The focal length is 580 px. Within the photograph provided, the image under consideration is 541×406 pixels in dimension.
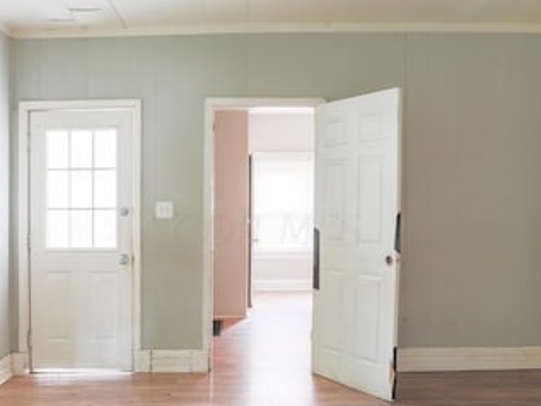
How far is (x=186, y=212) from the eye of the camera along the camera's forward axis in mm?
4592

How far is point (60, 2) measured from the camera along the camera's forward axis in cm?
399

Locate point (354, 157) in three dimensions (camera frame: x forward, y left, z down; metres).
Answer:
(4.25, -0.60, -0.32)

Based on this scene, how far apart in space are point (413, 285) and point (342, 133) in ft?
4.34

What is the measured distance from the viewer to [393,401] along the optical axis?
3843mm

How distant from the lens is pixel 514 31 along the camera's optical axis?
4629 mm

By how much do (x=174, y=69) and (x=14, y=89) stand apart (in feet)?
4.19

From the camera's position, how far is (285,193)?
944 cm

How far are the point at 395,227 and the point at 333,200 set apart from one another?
644 millimetres

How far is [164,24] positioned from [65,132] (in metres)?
1.15

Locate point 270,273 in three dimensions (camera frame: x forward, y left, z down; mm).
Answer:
(9250, 6, 1143)

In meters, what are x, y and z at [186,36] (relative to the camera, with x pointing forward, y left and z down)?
(4.59, 0.66, -1.30)

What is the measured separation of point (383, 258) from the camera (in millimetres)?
3995

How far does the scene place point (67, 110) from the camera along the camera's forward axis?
458 centimetres

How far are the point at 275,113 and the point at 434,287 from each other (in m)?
4.91

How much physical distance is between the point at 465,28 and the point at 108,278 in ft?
11.2

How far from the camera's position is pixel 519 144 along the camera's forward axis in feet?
15.2

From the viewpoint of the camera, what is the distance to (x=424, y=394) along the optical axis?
399 cm
